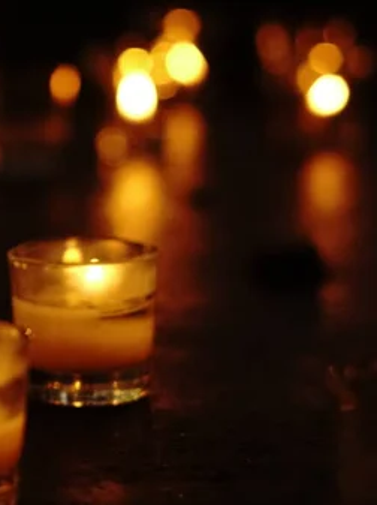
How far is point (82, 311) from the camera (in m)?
0.885
